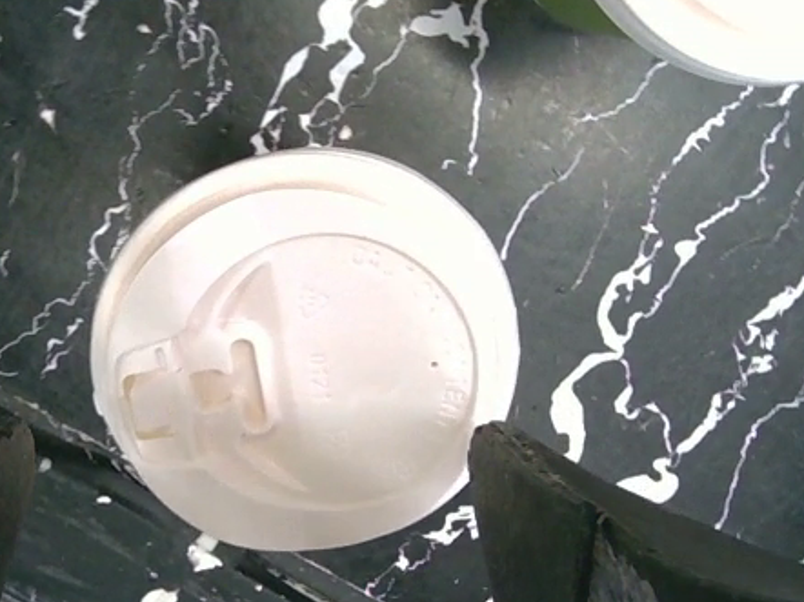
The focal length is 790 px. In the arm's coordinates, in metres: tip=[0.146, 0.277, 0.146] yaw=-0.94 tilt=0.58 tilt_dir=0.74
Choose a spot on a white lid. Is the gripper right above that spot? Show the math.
White lid: pixel (310, 353)
Spot straight below the gripper: (249, 422)
Offset right in the picture ≈ 0.011 m
Offset up in the picture ≈ 0.014 m
Picture right, in the arm's axes = (cos(yaw), sin(yaw)) = (cos(-0.94), sin(-0.94)) = (0.590, -0.808)
Picture up, in the arm's axes = (-sin(yaw), cos(yaw)) = (0.808, 0.590)
Move = offset right * picture right + offset up * picture up = 0.011 * (0.590, -0.808) + 0.014 * (0.808, 0.590) = (0.018, -0.001) m
New position = tip + move = (0.146, 0.277) + (0.018, -0.001) = (0.164, 0.276) m
Distance to move = sqrt(0.018^2 + (-0.001)^2) = 0.018 m
Lined up (within 0.02 m)? 0.018 < 0.02, so yes
